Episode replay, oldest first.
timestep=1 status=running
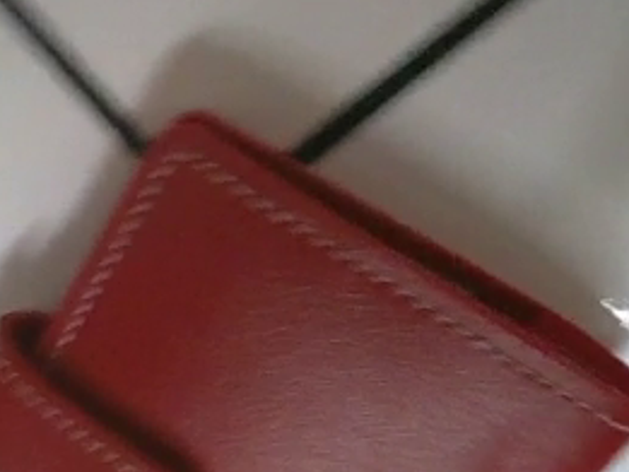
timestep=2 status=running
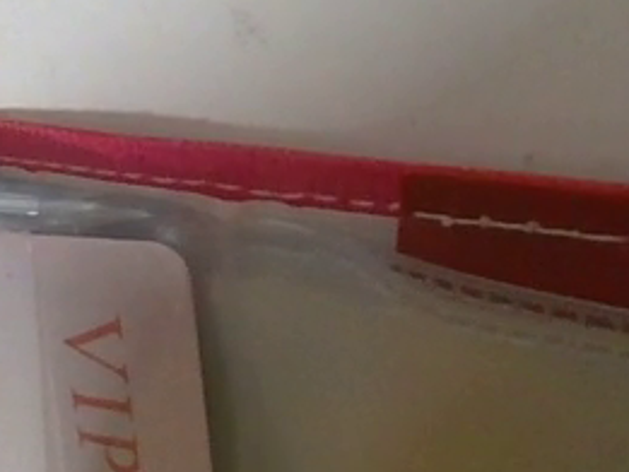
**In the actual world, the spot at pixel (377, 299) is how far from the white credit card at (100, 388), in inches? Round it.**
approx 1 inch

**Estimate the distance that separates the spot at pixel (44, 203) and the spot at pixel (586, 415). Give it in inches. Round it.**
approx 2 inches

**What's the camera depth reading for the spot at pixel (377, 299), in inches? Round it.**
It's 3 inches away.

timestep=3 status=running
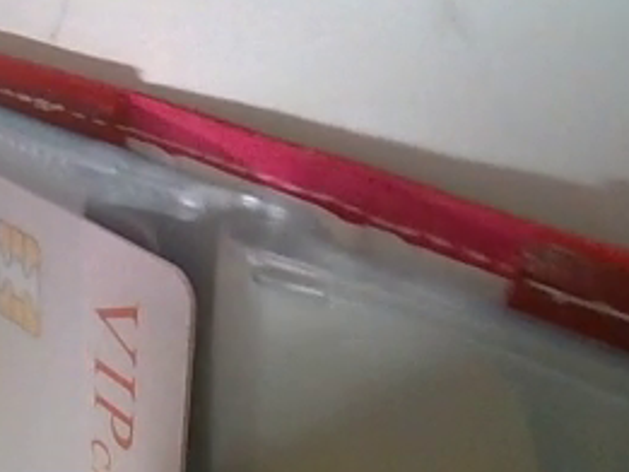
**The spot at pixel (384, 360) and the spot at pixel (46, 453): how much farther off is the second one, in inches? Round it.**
The gap is 1 inch.

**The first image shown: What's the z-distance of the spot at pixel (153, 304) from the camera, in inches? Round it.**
Maybe 5 inches.

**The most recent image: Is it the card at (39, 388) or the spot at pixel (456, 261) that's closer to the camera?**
The spot at pixel (456, 261) is closer to the camera.

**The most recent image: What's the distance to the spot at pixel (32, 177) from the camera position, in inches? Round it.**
Looks like 4 inches.

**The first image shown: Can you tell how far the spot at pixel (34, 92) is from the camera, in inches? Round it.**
Close to 5 inches.

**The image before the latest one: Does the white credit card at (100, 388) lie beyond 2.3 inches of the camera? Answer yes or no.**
yes

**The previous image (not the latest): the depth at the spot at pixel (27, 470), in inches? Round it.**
About 4 inches.

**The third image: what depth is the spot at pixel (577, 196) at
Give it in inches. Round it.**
About 3 inches.

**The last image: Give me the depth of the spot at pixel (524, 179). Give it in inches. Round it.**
Roughly 3 inches.

